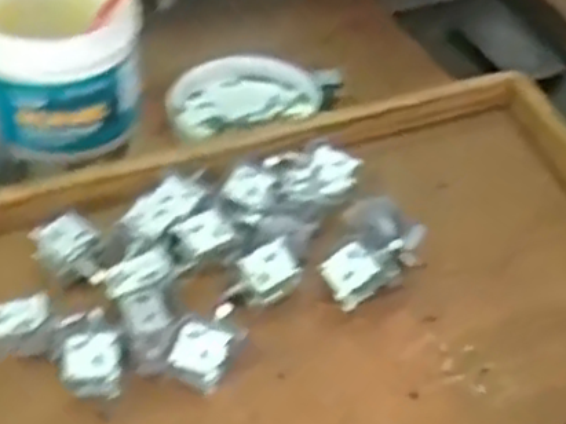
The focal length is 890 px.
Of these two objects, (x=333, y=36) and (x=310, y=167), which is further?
(x=333, y=36)

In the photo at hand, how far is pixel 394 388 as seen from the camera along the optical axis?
0.563 metres

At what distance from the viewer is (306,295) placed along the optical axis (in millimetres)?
607

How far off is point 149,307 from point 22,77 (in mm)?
198

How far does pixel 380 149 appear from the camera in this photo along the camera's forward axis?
72.8cm

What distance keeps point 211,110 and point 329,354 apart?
0.273 metres

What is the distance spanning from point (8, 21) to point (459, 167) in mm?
367

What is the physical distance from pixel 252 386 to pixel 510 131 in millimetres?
313

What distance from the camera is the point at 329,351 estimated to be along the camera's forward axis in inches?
22.71

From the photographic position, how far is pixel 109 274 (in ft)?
1.861

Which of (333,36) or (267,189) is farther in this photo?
(333,36)

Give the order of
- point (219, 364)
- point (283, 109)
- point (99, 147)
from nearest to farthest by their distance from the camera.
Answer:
point (219, 364) → point (99, 147) → point (283, 109)

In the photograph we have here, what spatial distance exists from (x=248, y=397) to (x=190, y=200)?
0.147 m

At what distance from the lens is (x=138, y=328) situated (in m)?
0.525

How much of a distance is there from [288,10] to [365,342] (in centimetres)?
40.2

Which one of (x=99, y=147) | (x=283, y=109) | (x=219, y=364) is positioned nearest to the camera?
(x=219, y=364)

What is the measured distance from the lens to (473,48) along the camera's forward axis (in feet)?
2.906

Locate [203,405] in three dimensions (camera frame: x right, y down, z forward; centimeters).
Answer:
(-4.9, 11.9, 54.4)

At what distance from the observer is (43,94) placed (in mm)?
619

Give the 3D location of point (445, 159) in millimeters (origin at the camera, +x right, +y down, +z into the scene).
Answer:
(133, -43, 725)

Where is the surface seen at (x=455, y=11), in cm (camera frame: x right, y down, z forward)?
(17.2, -20.0, 88.3)

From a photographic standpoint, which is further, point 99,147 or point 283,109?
point 283,109

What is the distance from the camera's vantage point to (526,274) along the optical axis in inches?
23.91
